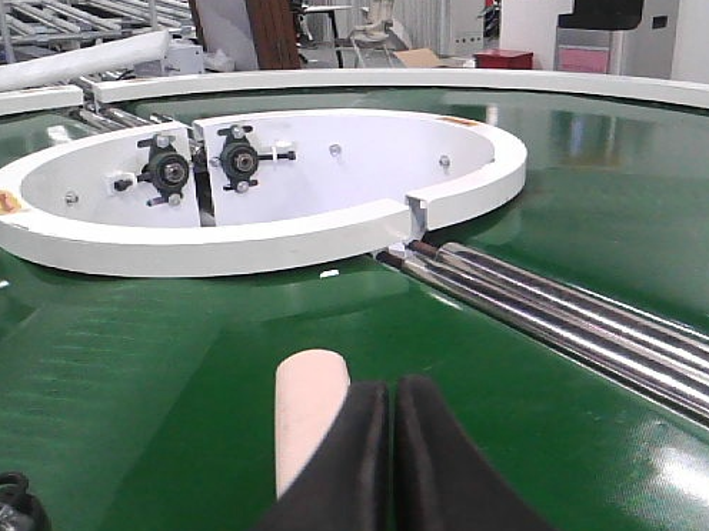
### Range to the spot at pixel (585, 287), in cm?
59.5 centimeters.

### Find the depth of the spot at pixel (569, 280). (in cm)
60.9 centimeters.

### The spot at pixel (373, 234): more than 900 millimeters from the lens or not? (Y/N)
N.

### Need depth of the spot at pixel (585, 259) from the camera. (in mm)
650 millimeters.

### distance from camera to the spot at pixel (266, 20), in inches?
80.4 inches.

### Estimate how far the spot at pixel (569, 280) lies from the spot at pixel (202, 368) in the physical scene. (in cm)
31.9 centimeters.

